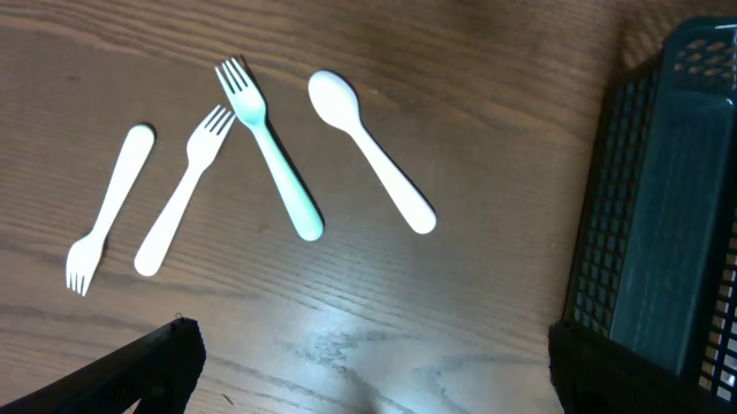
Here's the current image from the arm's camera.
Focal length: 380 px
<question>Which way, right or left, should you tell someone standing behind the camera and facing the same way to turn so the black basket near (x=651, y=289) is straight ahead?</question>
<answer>Right</answer>
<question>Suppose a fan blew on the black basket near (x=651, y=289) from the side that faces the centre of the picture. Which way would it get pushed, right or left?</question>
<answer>Right</answer>
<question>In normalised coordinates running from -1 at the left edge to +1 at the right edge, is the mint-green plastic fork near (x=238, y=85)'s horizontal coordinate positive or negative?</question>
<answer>Negative</answer>
